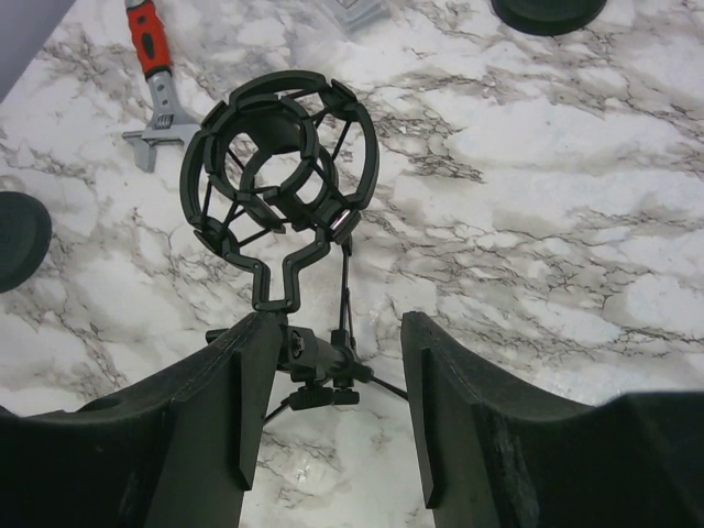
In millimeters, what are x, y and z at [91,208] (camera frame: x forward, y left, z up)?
(443, 272, 60)

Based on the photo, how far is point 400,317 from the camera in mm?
361

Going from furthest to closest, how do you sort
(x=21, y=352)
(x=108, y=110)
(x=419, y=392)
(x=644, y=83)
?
(x=108, y=110), (x=21, y=352), (x=644, y=83), (x=419, y=392)

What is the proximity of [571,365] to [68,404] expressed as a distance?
1.422 ft

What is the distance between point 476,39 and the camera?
42.3 centimetres

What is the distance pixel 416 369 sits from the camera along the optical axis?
121 millimetres

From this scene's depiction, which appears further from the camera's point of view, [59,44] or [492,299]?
[59,44]

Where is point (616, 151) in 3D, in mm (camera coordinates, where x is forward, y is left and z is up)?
(369, -226, 99)

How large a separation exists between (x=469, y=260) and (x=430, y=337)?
0.263 m

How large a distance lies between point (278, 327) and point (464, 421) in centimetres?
10.2

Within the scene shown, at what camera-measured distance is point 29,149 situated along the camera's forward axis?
479mm

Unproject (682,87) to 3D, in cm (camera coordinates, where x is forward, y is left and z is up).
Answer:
(37.6, -28.8, 15.7)

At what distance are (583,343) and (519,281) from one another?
0.067m

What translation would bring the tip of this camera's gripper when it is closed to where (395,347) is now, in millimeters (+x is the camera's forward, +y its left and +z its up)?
(206, -39, -47)

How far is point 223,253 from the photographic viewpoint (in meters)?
0.193

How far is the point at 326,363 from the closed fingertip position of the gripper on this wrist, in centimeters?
8.8

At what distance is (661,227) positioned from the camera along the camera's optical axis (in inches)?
13.63

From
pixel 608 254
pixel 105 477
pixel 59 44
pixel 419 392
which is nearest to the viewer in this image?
pixel 105 477

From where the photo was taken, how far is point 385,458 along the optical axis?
0.333 meters

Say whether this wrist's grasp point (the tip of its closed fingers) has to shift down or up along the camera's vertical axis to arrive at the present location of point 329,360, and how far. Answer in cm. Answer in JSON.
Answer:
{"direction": "down", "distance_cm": 3.3}

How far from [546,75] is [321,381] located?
354mm

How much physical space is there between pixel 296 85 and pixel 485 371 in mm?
174

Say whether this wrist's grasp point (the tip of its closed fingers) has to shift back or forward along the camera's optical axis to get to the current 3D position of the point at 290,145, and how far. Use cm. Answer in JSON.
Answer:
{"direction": "forward", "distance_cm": 6.8}

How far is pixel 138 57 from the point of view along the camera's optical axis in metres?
0.489

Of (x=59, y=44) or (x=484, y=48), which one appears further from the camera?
(x=59, y=44)

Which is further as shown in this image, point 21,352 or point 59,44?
point 59,44

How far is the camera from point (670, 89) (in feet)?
1.235
